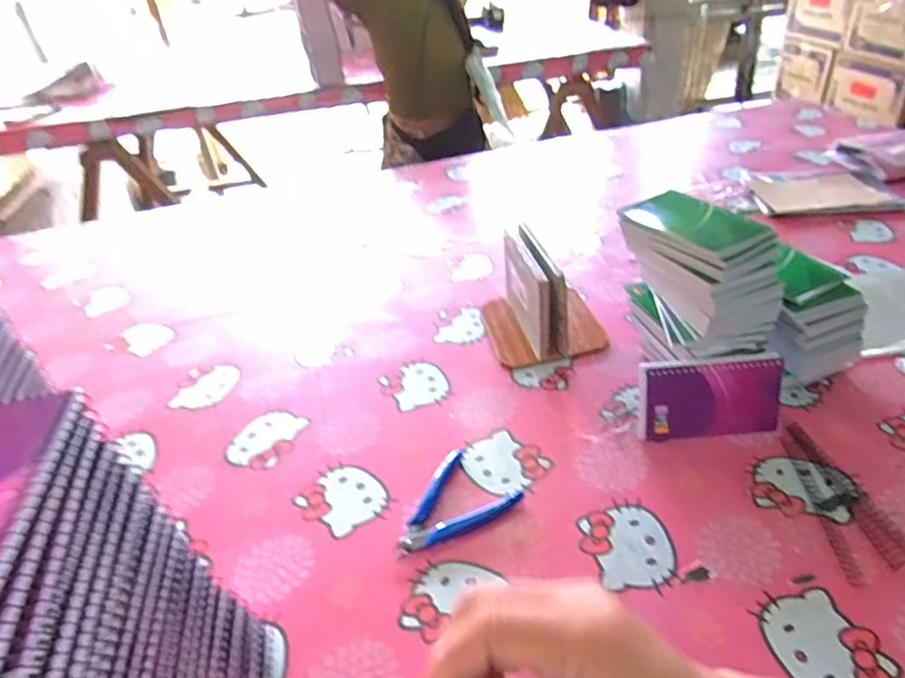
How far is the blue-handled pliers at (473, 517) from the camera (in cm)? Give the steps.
Opposite edges: (463, 450), (400, 547)
Actual size across the view: about 10.8 cm
Size in the image = sqrt((463 - 400)^2 + (547 - 450)^2) = 116 px
Focal length: about 600 px
Distance from the camera = focal length * actual size / size in the image = 600 * 10.8 / 116 = 55.9 cm
